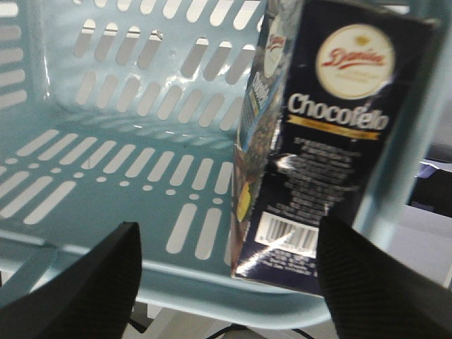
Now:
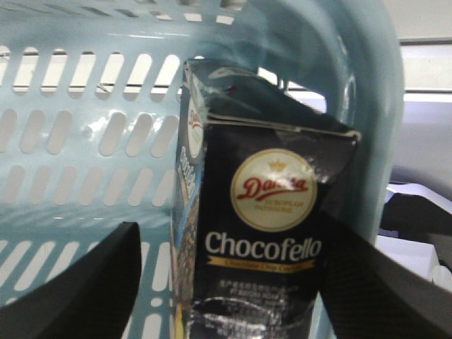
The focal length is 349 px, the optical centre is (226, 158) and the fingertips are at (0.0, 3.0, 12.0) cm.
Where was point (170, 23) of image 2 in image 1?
out of view
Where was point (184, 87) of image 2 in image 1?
[266, 16]
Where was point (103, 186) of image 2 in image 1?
[180, 104]
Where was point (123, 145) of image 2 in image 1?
[202, 68]
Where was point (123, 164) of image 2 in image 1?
[199, 87]
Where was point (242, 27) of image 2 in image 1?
out of view
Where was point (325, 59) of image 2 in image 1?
out of view
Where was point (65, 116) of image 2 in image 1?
[156, 35]
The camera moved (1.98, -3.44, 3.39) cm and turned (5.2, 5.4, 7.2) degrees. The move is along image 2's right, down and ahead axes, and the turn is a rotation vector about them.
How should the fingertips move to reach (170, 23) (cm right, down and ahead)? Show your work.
In image 1: out of view, so can't triangulate
Depth ≈ 20.5 cm
Right of the camera = (x - centre x) * depth / focal length = (170 - 226) * 20.5 / 349 = -3.3 cm
Down from the camera = (y - centre y) * depth / focal length = (23 - 158) * 20.5 / 349 = -7.9 cm
Offset = (right, down, depth) - fingertips = (-3.3, -7.9, 20.5) - (0.0, 3.0, 12.0) = (-3.3, -10.9, 8.5) cm
If I closed now, would that point be between the fingertips? no
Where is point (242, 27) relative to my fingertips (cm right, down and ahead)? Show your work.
In image 1: out of view, so can't triangulate
Depth ≈ 18.9 cm
Right of the camera = (x - centre x) * depth / focal length = (242 - 226) * 18.9 / 349 = 0.9 cm
Down from the camera = (y - centre y) * depth / focal length = (27 - 158) * 18.9 / 349 = -7.1 cm
Offset = (right, down, depth) - fingertips = (0.9, -7.1, 18.9) - (0.0, 3.0, 12.0) = (0.9, -10.1, 6.9) cm
If I closed now, would that point be between the fingertips? no
